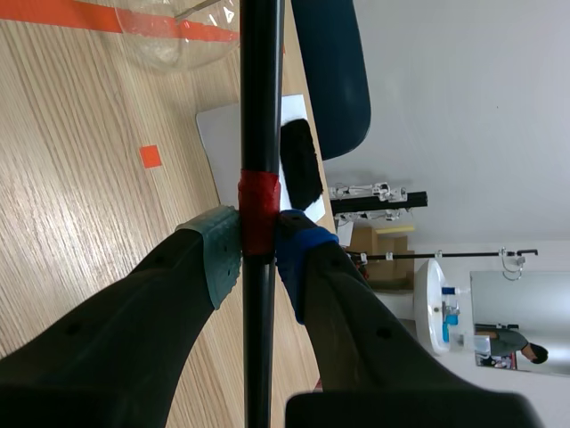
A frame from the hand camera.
### Depth reading at pixel column 516, row 211?
Around 2151 mm.

### Between pixel column 494, row 61 and pixel column 428, row 230, which is at greater depth?
Pixel column 428, row 230.

### Which is more close to camera, pixel column 76, row 141 or pixel column 228, row 345?
Pixel column 76, row 141.

